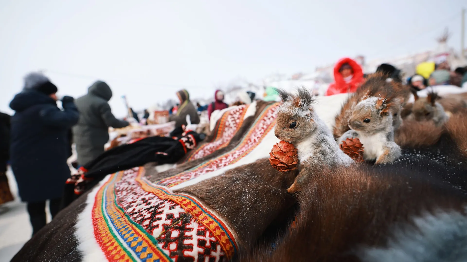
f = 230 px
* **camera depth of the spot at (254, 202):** 100.8cm
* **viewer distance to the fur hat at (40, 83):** 217.6cm
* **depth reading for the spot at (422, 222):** 62.2cm
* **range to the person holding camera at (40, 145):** 214.3cm
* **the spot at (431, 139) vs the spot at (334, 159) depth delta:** 35.6cm
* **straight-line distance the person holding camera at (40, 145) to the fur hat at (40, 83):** 58.1cm
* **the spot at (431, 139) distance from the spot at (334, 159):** 76.6cm
